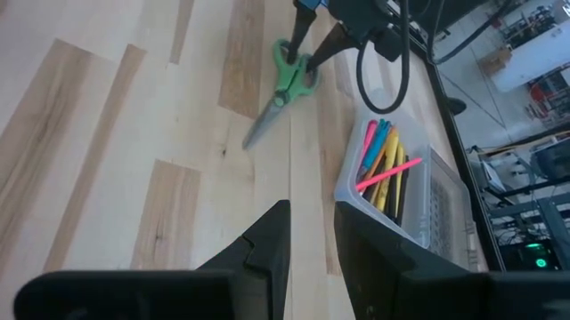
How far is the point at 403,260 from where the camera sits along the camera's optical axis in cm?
6.3

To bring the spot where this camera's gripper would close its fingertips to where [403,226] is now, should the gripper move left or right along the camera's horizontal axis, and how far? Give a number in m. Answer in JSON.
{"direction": "right", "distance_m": 0.142}

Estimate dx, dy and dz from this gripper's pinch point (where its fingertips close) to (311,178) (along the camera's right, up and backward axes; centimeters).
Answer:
(1.7, 0.1, -21.5)

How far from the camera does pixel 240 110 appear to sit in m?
0.30

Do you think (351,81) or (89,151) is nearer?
(89,151)

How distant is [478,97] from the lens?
4226 mm

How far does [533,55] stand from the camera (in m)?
4.39

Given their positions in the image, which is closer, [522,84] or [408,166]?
[408,166]

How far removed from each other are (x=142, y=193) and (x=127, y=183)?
12 millimetres

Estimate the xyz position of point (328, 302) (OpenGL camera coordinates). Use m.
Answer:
(0.039, -0.133, -0.272)

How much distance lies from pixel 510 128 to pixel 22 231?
5368 millimetres

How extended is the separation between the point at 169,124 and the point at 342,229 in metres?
0.20

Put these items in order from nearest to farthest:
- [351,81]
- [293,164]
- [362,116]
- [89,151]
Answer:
[89,151] < [293,164] < [362,116] < [351,81]

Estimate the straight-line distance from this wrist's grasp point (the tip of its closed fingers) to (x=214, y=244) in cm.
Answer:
14.4

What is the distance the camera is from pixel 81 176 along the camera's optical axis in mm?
191

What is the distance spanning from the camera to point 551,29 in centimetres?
429.0

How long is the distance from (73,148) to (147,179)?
0.05 m

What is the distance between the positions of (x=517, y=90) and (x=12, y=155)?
579.7 centimetres

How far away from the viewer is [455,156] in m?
0.63

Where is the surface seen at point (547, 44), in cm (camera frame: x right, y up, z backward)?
(392.2, 178.3, -431.0)

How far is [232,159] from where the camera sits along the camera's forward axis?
0.27m

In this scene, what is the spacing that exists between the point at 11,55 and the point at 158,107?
0.10 metres

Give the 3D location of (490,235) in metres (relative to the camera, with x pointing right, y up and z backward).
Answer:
(0.381, -0.137, -0.535)

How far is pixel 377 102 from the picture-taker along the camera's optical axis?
0.47 metres

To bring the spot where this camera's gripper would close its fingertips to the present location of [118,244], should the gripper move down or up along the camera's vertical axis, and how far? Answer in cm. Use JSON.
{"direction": "down", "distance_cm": 3.6}

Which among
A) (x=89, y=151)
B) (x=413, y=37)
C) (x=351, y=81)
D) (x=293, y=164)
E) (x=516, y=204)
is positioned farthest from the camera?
(x=516, y=204)

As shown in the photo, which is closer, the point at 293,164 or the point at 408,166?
the point at 293,164
